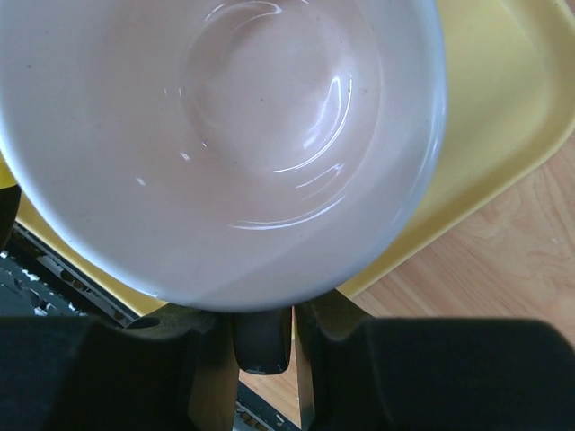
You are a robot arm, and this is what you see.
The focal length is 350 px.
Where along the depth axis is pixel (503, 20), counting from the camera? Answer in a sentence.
Judging by eye, pixel (503, 20) is 0.129 metres from the camera.
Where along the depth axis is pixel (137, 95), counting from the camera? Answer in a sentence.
Judging by eye, pixel (137, 95) is 0.094 metres from the camera.
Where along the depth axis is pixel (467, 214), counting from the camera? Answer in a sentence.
Judging by eye, pixel (467, 214) is 0.152 metres from the camera.
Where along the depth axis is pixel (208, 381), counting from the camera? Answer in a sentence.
Judging by eye, pixel (208, 381) is 0.075 metres from the camera.
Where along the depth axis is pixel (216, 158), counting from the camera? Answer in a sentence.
Judging by eye, pixel (216, 158) is 0.117 metres from the camera.
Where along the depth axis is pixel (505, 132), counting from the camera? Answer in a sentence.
Judging by eye, pixel (505, 132) is 0.144 metres from the camera.
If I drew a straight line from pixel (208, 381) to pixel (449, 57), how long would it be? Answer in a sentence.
A string stretched from pixel (208, 381) to pixel (449, 57) would measure 0.141 metres.
